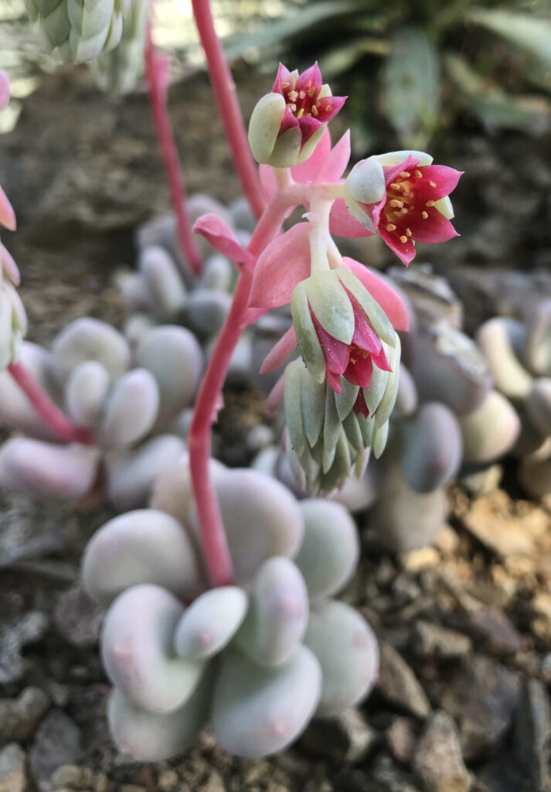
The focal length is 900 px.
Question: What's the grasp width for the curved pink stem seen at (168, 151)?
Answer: 0.4 centimetres.

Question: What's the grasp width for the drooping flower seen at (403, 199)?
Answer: 1.9 centimetres.

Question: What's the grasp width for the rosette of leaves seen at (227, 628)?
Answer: 6.0 centimetres.

